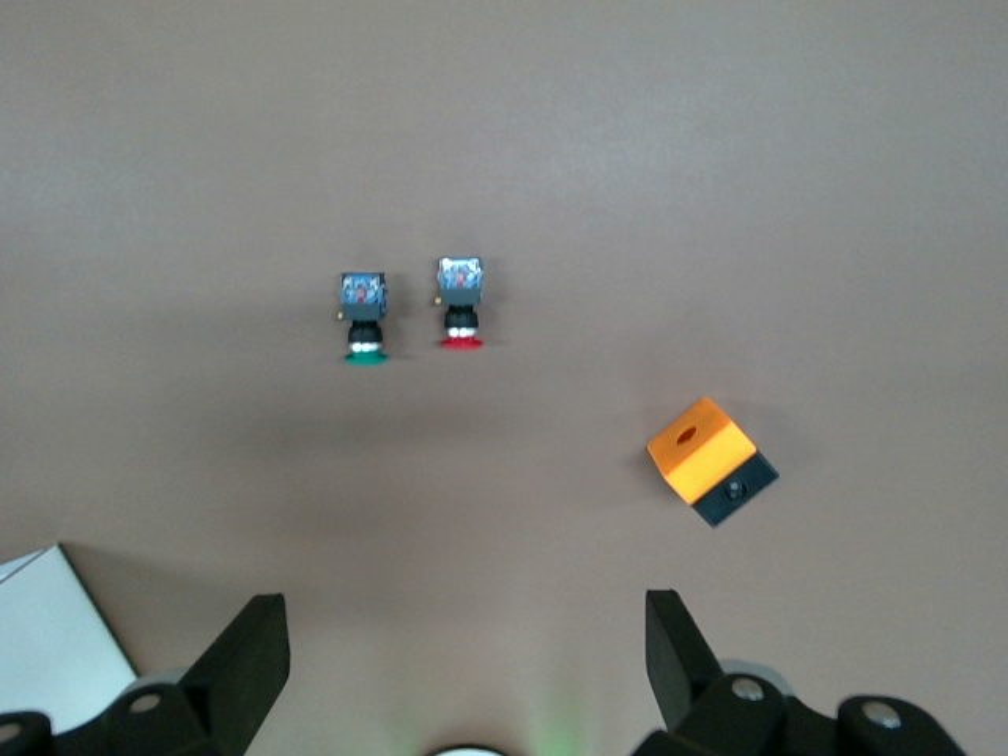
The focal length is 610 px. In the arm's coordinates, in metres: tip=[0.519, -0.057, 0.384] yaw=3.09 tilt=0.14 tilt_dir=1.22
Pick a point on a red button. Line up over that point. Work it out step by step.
Red button: pixel (460, 301)
Where the gripper would land: (508, 339)
Gap right in the image ≈ -0.039 m
Gap up in the image ≈ 0.037 m
Image right, in the arm's axes = (cos(yaw), sin(yaw)) = (cos(3.09), sin(3.09)) = (-0.999, 0.052)
Image up, in the arm's axes = (-sin(yaw), cos(yaw)) = (-0.052, -0.999)
Move = gap right · image right + gap up · image up = -0.039 · (-0.999, 0.052) + 0.037 · (-0.052, -0.999) = (0.037, -0.039) m
Goal = tip + move = (0.519, -0.057) + (0.037, -0.039) = (0.556, -0.096) m
Distance to move = √(0.037² + (-0.039)²) = 0.054 m
Lined up to begin with (within 0.02 m)? 0.054 ≥ 0.02, so no
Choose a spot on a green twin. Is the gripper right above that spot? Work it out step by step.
Green twin: pixel (364, 315)
Where the gripper would land: (508, 339)
Gap right in the image ≈ -0.120 m
Gap up in the image ≈ 0.026 m
Image right, in the arm's axes = (cos(yaw), sin(yaw)) = (cos(3.09), sin(3.09)) = (-0.999, 0.052)
Image up, in the arm's axes = (-sin(yaw), cos(yaw)) = (-0.052, -0.999)
Move = gap right · image right + gap up · image up = -0.120 · (-0.999, 0.052) + 0.026 · (-0.052, -0.999) = (0.119, -0.032) m
Goal = tip + move = (0.519, -0.057) + (0.119, -0.032) = (0.638, -0.089) m
Distance to move = √(0.119² + (-0.032)²) = 0.123 m
Lined up (within 0.02 m)? 0.123 ≥ 0.02, so no
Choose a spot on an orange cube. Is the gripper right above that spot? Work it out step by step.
Orange cube: pixel (709, 460)
Where the gripper would land: (508, 339)
Gap right in the image ≈ 0.164 m
Gap up in the image ≈ -0.087 m
Image right, in the arm's axes = (cos(yaw), sin(yaw)) = (cos(3.09), sin(3.09)) = (-0.999, 0.052)
Image up, in the arm's axes = (-sin(yaw), cos(yaw)) = (-0.052, -0.999)
Move = gap right · image right + gap up · image up = 0.164 · (-0.999, 0.052) + (-0.087) · (-0.052, -0.999) = (-0.159, 0.095) m
Goal = tip + move = (0.519, -0.057) + (-0.159, 0.095) = (0.360, 0.038) m
Distance to move = √((-0.159)² + 0.095²) = 0.185 m
Lined up (within 0.02 m)? 0.185 ≥ 0.02, so no
